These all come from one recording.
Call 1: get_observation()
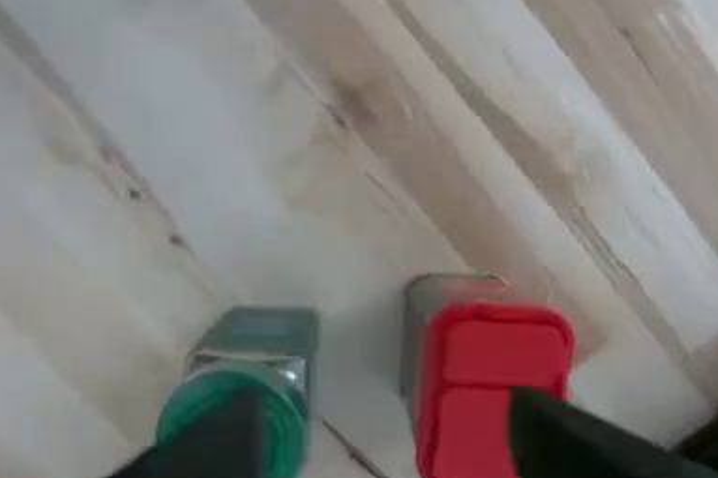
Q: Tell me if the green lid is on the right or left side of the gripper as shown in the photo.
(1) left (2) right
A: (1)
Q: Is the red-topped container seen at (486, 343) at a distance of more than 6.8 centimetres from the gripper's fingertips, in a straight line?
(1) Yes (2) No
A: (1)
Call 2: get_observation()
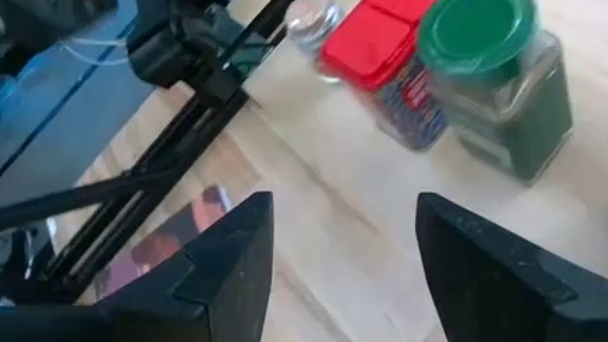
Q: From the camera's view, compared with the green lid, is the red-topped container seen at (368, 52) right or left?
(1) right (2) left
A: (2)
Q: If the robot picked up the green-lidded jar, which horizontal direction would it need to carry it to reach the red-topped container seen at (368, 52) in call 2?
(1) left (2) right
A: (1)
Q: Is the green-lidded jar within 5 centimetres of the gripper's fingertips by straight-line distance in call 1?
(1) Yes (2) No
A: (2)
